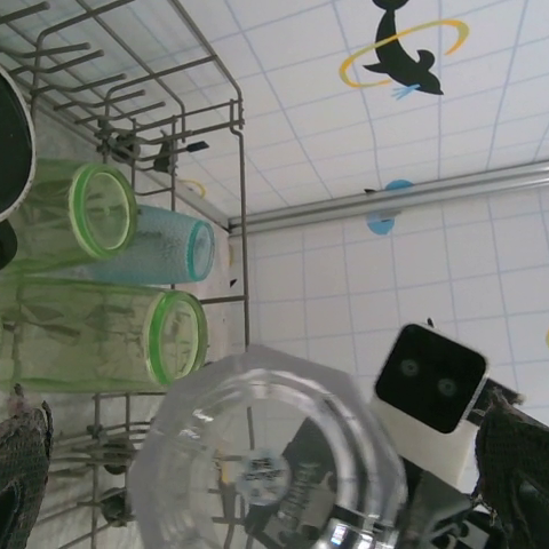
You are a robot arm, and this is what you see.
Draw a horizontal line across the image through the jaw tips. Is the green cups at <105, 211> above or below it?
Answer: above
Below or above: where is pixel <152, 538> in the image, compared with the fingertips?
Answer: below
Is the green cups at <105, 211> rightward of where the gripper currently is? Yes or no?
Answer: no
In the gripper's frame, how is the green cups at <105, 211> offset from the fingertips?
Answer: 0.104 metres to the left; 0.026 metres down; 0.216 metres forward
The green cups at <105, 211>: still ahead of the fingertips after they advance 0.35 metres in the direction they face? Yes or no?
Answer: no
